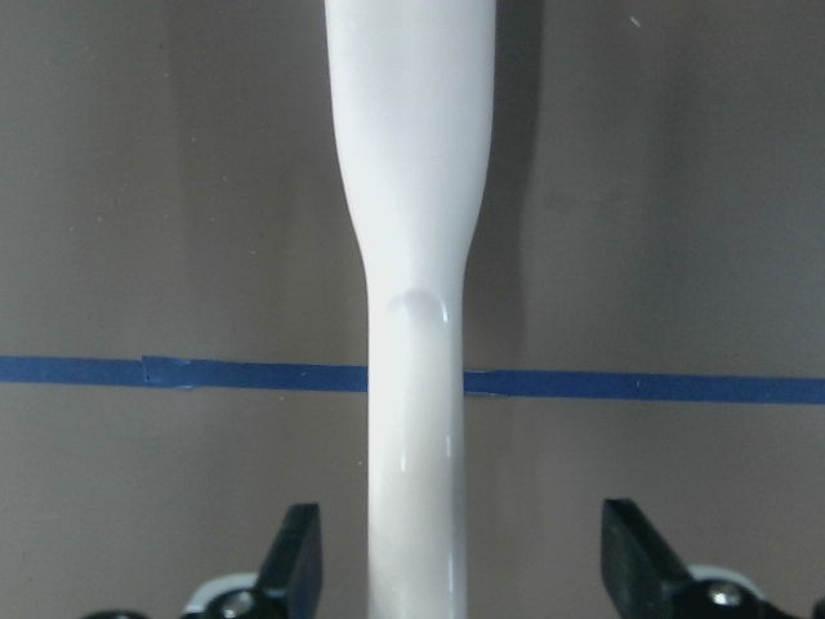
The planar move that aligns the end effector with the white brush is 1.3 cm to the left and 11.6 cm up.
